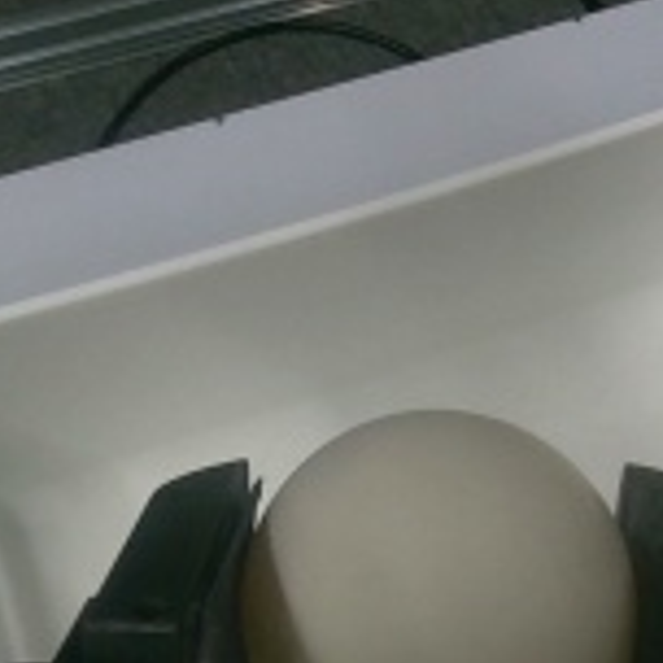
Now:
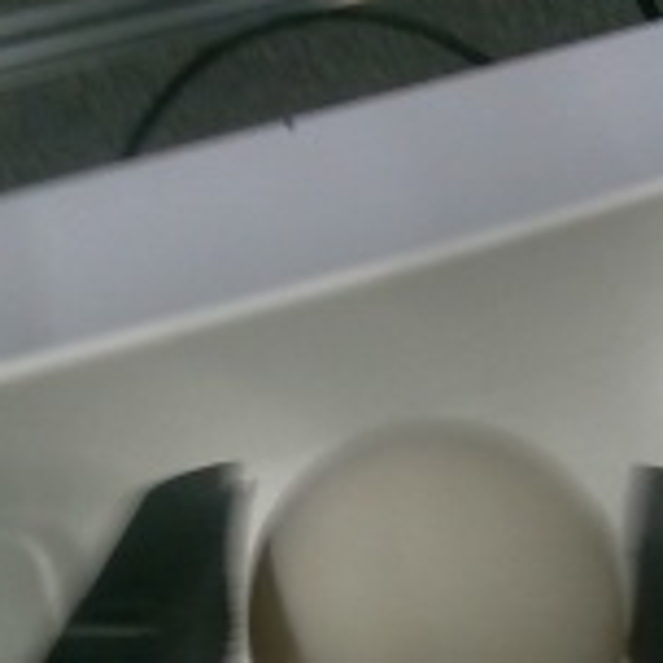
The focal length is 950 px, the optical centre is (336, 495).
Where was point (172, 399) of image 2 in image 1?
[95, 365]
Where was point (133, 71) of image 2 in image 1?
[97, 86]
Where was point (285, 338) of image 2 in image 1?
[196, 304]
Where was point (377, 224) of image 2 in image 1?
[304, 211]
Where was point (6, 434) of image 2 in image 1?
out of view
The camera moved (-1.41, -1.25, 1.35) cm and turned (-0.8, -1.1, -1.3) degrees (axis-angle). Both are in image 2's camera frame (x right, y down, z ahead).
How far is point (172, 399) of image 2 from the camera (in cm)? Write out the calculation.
Same point in image 1: (95, 365)
Lens distortion: small
Corrected for the turn = (95, 365) rotated by (0.8, 1.1, 1.3) degrees = (117, 347)
Parallax in x = 117 - 172 = -55 px
Pixels from centre = 117 - 336 = -219 px
Depth = (focal length * move right - pixels from centre * move ahead) / parallax = (950 * (-1.41) - (-219) * 1.35) / (-55) = (-1339.5 - (-295.65)) / (-55) = -1043.85 / (-55) = 19.0 cm
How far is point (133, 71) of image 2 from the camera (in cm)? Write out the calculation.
Same point in image 1: (97, 86)
Lens distortion: small
Corrected for the turn = (97, 86) rotated by (0.8, 1.1, 1.3) degrees = (124, 67)
Parallax in x = 124 - 133 = -9 px, too small to triangulate
Estimated depth ≈ 125.0 cm
